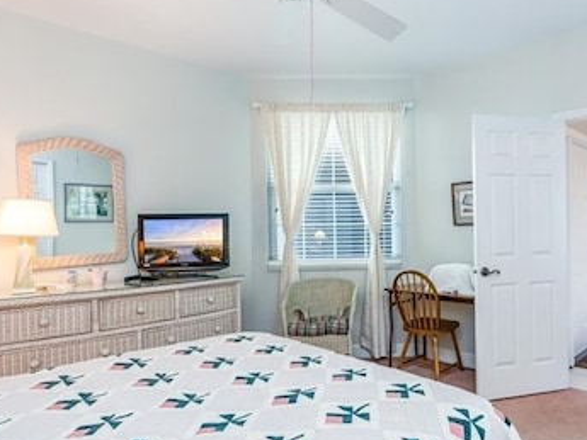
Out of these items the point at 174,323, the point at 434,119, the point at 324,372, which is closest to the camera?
the point at 324,372

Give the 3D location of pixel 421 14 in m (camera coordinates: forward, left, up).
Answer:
(2.95, -0.84, 1.32)

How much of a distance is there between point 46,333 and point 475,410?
2487 mm

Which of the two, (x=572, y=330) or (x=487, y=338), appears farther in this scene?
(x=572, y=330)

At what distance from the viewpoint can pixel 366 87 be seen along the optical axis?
13.9ft

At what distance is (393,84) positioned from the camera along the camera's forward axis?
13.9 feet

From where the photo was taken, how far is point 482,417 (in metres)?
1.34

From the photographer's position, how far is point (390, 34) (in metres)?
2.32

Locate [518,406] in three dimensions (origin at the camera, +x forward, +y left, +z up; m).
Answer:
(2.95, -1.53, -1.27)

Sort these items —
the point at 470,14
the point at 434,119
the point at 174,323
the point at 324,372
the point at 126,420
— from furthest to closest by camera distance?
the point at 434,119 > the point at 174,323 > the point at 470,14 > the point at 324,372 > the point at 126,420

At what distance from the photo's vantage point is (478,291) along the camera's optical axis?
311 cm

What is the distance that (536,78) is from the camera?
10.9 feet

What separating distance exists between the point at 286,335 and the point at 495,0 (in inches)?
111

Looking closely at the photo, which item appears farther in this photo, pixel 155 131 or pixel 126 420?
pixel 155 131

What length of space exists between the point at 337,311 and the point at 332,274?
0.44 meters

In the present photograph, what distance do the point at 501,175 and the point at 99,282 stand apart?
9.36ft

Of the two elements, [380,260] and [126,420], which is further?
[380,260]

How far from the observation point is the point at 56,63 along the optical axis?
343 cm

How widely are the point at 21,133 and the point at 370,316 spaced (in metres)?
2.88

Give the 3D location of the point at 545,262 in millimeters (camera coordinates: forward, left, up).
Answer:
(3198, -1861, -314)

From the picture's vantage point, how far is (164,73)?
3906 millimetres

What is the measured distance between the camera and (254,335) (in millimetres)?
2356

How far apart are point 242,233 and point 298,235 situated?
1.63 feet
